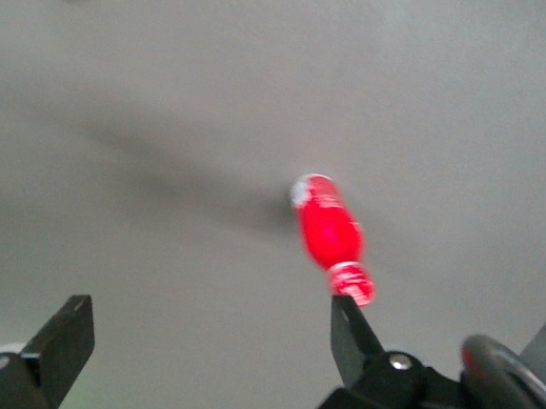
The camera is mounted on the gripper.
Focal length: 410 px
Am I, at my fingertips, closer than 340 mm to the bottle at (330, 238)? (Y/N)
Y
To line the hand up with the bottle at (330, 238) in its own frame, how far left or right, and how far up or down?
88 mm right, then 30 mm down
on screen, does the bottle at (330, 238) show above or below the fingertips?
above
